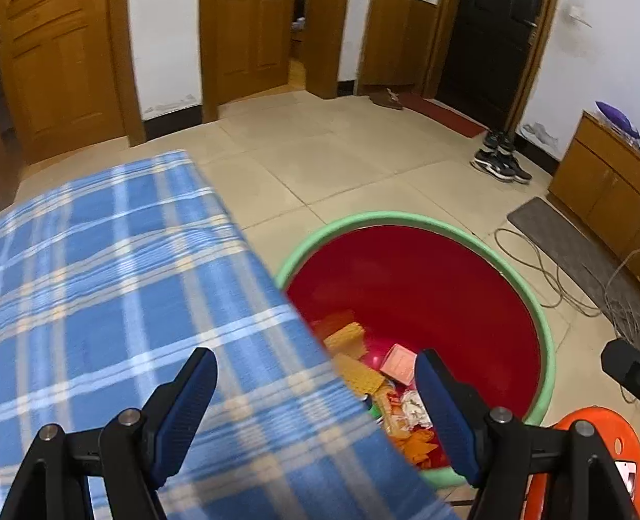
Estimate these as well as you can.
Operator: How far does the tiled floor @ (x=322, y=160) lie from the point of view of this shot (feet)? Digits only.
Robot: 4.7
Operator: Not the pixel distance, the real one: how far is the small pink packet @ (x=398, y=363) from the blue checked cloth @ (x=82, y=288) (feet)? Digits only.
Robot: 1.3
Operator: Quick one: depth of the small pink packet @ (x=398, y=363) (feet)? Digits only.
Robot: 1.3
